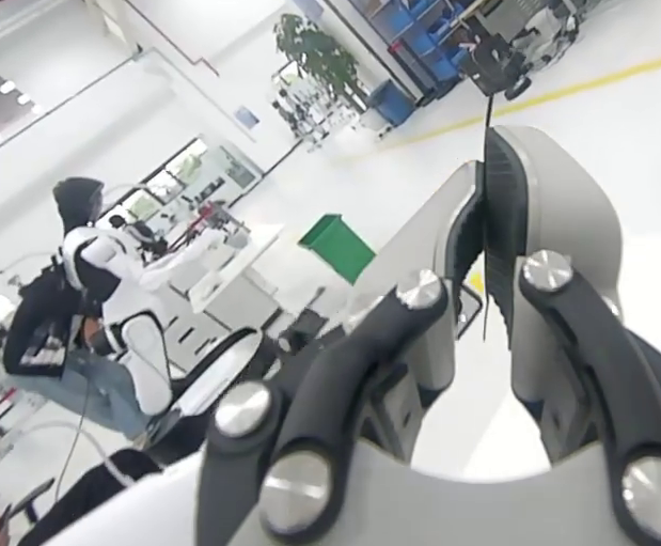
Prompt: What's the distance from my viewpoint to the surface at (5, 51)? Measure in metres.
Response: 7.543 metres

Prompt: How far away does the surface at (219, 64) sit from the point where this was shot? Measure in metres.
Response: 7.229 metres

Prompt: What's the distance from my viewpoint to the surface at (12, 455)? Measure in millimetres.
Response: 5685 millimetres

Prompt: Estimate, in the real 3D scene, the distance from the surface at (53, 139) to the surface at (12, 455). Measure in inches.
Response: 152.5 inches

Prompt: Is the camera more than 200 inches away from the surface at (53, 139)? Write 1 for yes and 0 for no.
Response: 1

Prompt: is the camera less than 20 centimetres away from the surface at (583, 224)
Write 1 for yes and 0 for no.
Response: 1

